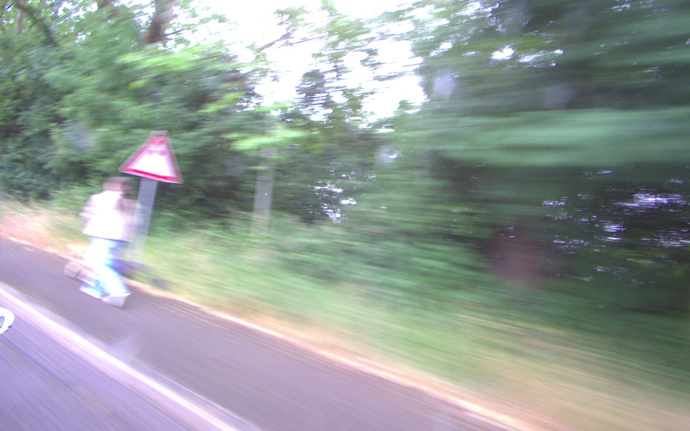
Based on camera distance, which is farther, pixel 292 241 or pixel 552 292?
pixel 292 241

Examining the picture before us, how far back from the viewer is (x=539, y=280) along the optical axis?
15.7ft

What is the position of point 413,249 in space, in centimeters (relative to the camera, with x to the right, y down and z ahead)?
(109, 39, 581)

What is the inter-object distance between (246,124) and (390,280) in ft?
18.8

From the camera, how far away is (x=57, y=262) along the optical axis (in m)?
6.50

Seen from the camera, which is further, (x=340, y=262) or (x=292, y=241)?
(x=292, y=241)

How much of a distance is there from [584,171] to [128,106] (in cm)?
888

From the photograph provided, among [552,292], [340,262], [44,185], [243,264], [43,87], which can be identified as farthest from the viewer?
[44,185]

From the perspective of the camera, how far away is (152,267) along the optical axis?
21.2 feet

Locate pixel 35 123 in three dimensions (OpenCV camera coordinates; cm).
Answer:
(-933, -294, 1063)

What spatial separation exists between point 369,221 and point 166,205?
20.3 ft

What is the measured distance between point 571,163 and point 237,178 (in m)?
8.40

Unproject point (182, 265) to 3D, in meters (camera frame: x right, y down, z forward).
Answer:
(-2.70, 0.64, 5.82)

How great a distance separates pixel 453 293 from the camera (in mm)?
4598

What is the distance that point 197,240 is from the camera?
7.75 m

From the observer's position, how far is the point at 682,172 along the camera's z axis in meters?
2.49

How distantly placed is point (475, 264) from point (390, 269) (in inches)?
50.7

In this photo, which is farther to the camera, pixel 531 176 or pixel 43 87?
pixel 43 87

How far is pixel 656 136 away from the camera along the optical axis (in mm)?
2466

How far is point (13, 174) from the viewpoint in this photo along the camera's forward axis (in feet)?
44.2

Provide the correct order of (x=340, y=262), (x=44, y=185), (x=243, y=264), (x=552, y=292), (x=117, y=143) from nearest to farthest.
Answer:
(x=552, y=292), (x=340, y=262), (x=243, y=264), (x=117, y=143), (x=44, y=185)

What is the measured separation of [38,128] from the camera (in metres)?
10.7

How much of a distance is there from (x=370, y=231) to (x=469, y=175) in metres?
1.79
